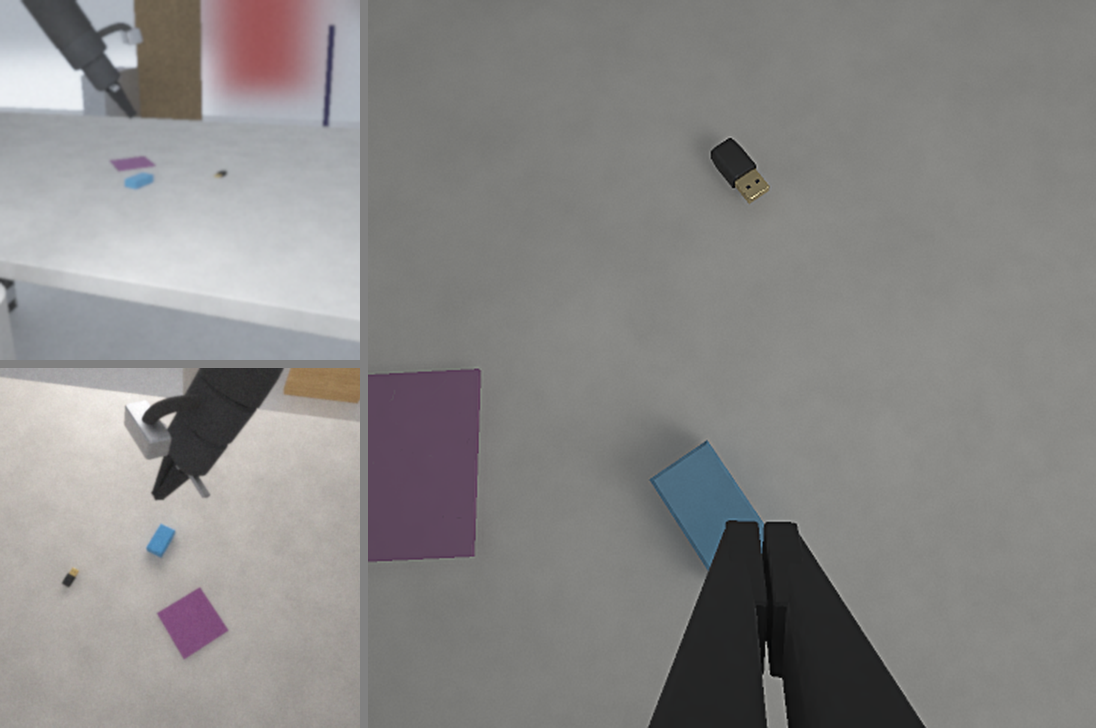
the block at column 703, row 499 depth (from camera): 23.4 cm
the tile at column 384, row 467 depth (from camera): 24.3 cm
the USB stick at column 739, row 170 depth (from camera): 27.7 cm
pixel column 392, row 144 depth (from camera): 28.3 cm
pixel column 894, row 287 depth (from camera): 27.8 cm
